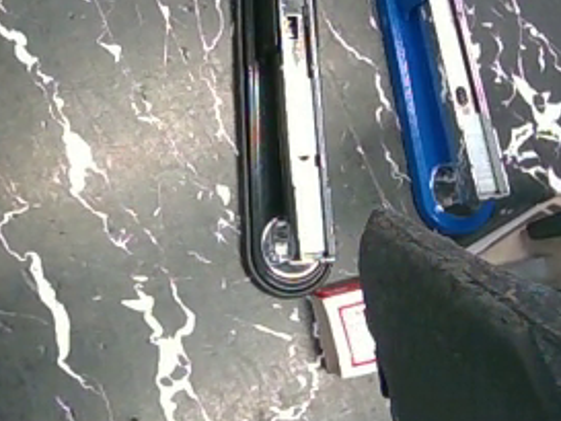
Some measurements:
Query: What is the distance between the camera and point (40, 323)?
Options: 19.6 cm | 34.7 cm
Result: 34.7 cm
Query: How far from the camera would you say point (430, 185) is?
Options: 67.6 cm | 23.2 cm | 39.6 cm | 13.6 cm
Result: 39.6 cm
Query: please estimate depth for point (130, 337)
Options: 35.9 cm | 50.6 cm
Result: 35.9 cm
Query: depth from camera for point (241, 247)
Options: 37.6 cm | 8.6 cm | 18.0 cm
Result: 37.6 cm
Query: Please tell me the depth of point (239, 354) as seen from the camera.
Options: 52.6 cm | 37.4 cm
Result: 37.4 cm
